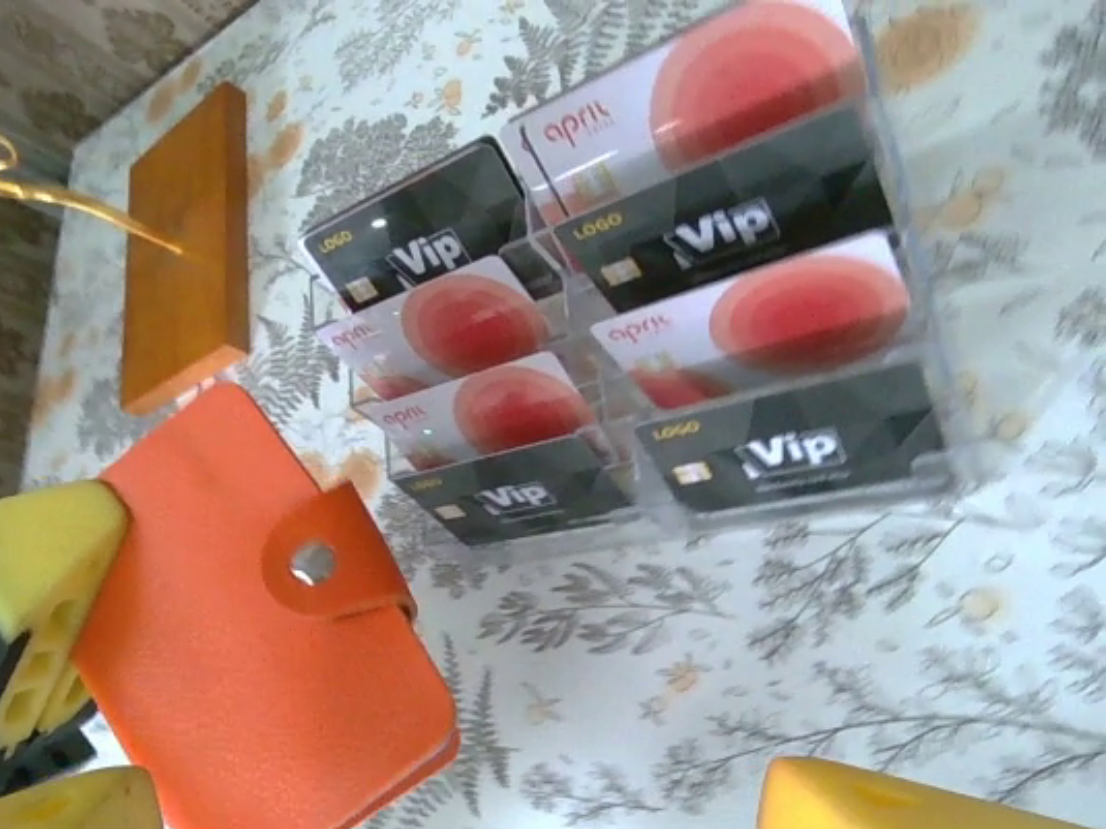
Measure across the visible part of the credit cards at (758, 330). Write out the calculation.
Actual size ≈ 8.4 cm
Endpoints: (629, 372), (904, 283)
Size in pixels = √((904 − 629)² + (372 − 283)²) = 289 px
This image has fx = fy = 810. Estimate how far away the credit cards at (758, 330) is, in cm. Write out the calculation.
Distance from the camera = focal length × actual size ÷ size in pixels = 810 × 8.4 ÷ 289 = 23.5 cm
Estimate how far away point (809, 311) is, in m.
0.23
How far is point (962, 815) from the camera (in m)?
0.07
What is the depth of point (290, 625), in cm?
17.8
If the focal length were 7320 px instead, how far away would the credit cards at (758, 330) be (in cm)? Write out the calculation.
Distance from the camera = focal length × actual size ÷ size in pixels = 7320 × 8.4 ÷ 289 = 212.8 cm
